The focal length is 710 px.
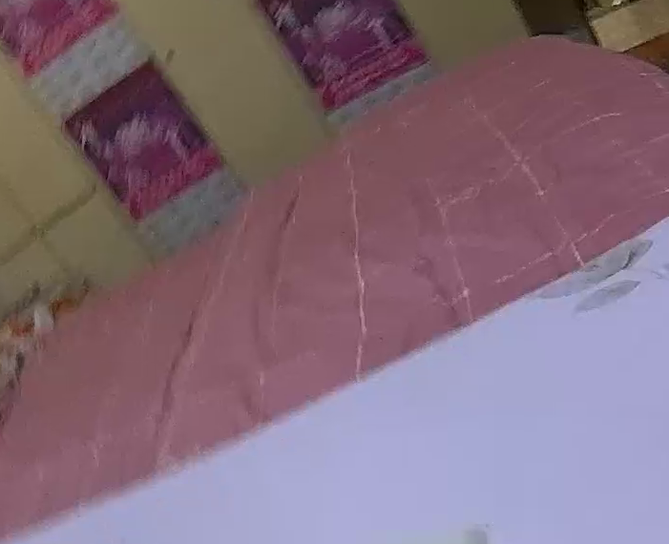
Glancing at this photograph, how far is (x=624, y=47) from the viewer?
10.056 ft

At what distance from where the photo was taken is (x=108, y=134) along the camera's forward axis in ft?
7.651

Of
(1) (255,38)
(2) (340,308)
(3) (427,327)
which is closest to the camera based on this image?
(3) (427,327)

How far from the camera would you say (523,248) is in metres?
0.887

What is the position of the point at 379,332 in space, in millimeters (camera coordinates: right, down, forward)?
(56, 75, 888)

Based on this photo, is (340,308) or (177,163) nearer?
(340,308)

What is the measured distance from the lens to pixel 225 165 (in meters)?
2.393

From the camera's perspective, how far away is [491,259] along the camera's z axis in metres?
0.907

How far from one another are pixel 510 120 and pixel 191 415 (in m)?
0.789

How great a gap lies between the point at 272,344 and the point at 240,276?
1.110 feet

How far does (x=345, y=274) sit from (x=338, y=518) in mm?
854

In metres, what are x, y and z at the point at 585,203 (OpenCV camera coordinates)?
(0.325, -0.098, 0.895)

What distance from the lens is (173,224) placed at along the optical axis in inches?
96.94

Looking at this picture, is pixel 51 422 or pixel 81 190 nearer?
pixel 51 422

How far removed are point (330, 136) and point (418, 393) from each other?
2154mm

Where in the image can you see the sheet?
[502,416]

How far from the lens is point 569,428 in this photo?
22.1cm

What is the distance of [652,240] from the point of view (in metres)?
0.279
